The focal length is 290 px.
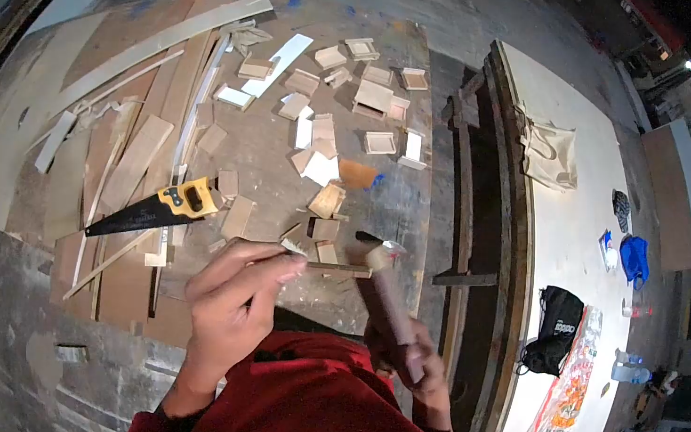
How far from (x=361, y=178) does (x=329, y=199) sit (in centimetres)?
10.8

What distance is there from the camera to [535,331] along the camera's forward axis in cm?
82.4

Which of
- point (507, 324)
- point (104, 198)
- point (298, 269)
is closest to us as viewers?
point (298, 269)

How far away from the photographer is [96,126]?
61.0 centimetres

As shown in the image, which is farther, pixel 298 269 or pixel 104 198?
pixel 104 198

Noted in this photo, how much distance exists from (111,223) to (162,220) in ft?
0.55

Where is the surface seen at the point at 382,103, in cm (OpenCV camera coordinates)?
(11.3, -32.5, 80.2)

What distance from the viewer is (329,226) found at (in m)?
0.73

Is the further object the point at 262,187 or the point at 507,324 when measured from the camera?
the point at 507,324

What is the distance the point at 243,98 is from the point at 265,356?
0.68m

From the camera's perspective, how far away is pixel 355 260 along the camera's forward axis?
2.479ft

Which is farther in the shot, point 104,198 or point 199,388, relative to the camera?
point 104,198

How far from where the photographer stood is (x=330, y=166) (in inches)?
29.83

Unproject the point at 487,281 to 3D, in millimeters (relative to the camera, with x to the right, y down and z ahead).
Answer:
(624, 274, 1139)

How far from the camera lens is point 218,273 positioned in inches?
7.88

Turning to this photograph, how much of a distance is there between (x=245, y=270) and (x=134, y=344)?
1455 millimetres

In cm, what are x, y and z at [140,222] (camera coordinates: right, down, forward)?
(-48.9, 1.2, 57.3)

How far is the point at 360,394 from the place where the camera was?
1.095 ft

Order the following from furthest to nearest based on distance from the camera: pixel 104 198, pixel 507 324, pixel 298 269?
pixel 507 324
pixel 104 198
pixel 298 269

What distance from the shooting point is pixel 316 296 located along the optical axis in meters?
0.69

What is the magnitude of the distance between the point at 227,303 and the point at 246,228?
52.9cm

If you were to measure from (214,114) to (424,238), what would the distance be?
68.8 cm

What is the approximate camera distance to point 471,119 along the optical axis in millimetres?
1517
